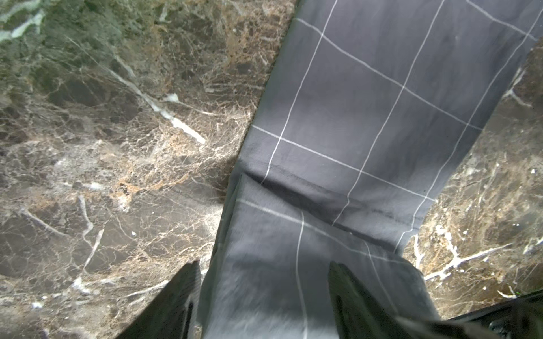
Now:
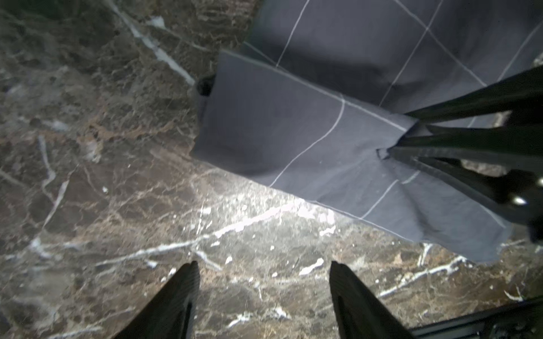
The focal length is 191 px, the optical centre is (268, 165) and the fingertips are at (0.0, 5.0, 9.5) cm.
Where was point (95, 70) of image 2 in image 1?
[123, 140]
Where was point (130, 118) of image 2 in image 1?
[153, 174]
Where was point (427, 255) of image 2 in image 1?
[420, 264]
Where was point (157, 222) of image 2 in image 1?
[178, 256]
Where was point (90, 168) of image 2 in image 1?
[121, 217]
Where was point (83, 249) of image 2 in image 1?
[117, 284]
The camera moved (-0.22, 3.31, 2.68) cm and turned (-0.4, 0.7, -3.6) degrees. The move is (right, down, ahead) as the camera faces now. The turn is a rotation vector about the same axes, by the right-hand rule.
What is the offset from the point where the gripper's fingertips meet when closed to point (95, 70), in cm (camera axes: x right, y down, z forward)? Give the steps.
In image 1: (123, 140)
Lens distortion: small
With the camera's turn undone = (123, 140) rotated by (0.4, -0.7, 3.6) degrees = (121, 129)
Shift in y = 129 - 70 = 59 px
Pixels from centre = 129 - 165 = -36 px
Depth = (focal length * move down - pixels from centre * move ahead) / shift = (191 * 3.31 - (-36) * 2.68) / 59 = (632.21 - (-96.48)) / 59 = 728.69 / 59 = 12.4 cm
Right of the camera ~ -11.3 cm
Down from the camera ~ -5.8 cm
Offset = (right, down, depth) - fingertips = (-11.3, -5.8, 12.4) - (0.0, 5.0, 9.5) = (-11.3, -10.8, 2.9) cm
If I closed now, would that point be between the fingertips? no
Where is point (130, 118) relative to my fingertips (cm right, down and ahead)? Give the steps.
In image 1: (153, 174)
Lens distortion: small
With the camera's turn undone = (153, 174) rotated by (0.4, -0.7, 3.6) degrees = (150, 165)
Shift in y = 165 - 118 = 47 px
Pixels from centre = 165 - 165 = 0 px
Depth = (focal length * move down - pixels from centre * move ahead) / shift = (191 * 3.31 - 0 * 2.68) / 47 = (632.21 - 0) / 47 = 632.21 / 47 = 13.5 cm
Right of the camera ~ -9.8 cm
Down from the camera ~ -3.1 cm
Offset = (right, down, depth) - fingertips = (-9.8, -3.1, 13.5) - (0.0, 5.0, 9.5) = (-9.8, -8.1, 4.0) cm
If I closed now, would that point be between the fingertips? no
